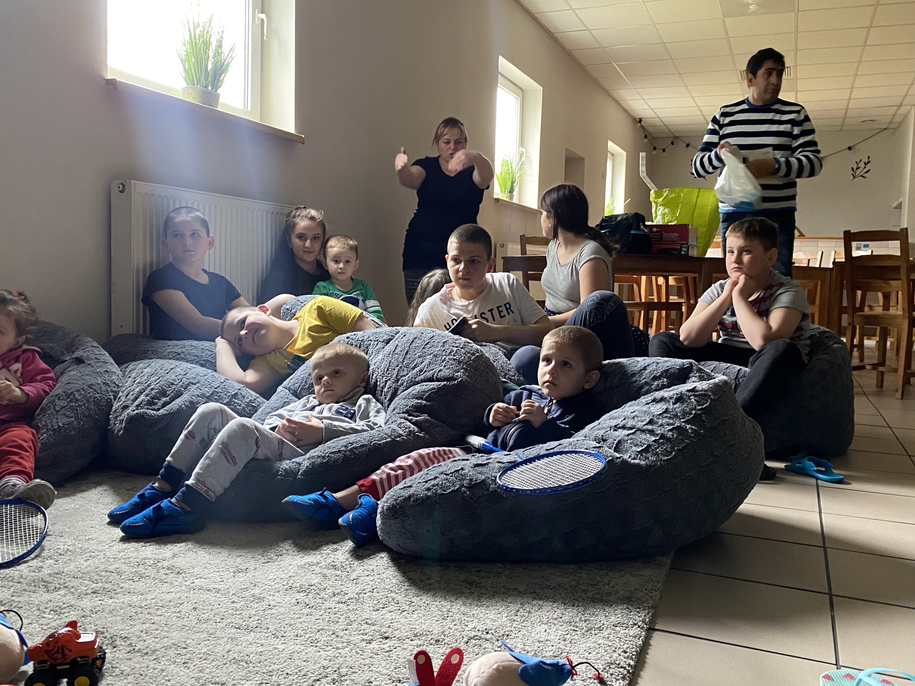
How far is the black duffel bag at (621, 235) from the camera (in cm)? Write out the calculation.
Edges: (596, 226), (645, 226)
True span parallel to the image plane ≈ 23.3 cm
Span in pixels = 645 − 596 = 49 px
Focal length ≈ 730 px
Distance from the camera = focal length × true span / span in pixels = 730 × 23.3 / 49 = 347.1 cm
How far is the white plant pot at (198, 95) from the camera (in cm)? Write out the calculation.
Edges: (181, 90), (219, 100)
True span parallel to the image plane ≈ 14.8 cm
Span in pixels = √((219 − 181)² + (100 − 90)²) = 39 px
Distance from the camera = focal length × true span / span in pixels = 730 × 14.8 / 39 = 277.0 cm
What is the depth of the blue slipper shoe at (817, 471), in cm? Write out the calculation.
Edges: (786, 464), (843, 481)
True span parallel to the image plane ≈ 17.6 cm
Span in pixels = √((843 − 786)² + (481 − 464)²) = 59 px
Distance from the camera = focal length × true span / span in pixels = 730 × 17.6 / 59 = 217.8 cm
